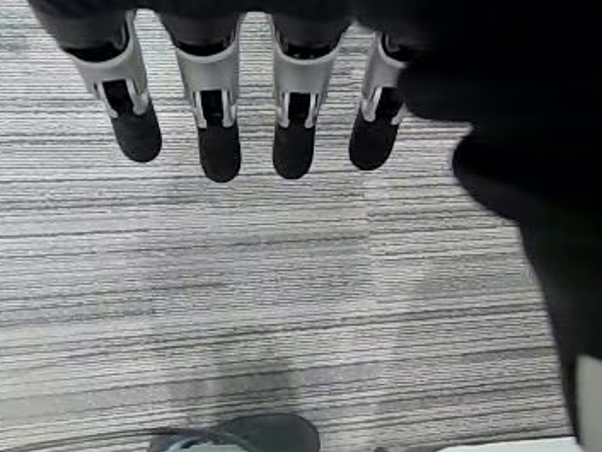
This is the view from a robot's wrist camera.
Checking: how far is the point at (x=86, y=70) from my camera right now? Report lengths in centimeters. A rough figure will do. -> Approximately 13 centimeters.
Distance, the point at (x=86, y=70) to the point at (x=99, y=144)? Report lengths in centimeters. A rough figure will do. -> Approximately 45 centimeters.
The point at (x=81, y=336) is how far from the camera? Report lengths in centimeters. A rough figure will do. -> Approximately 51 centimeters.
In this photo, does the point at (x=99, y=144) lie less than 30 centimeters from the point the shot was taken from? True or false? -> False.
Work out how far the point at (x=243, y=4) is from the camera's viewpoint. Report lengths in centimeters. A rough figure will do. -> Approximately 9 centimeters.
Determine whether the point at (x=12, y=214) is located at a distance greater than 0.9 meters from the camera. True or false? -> False.
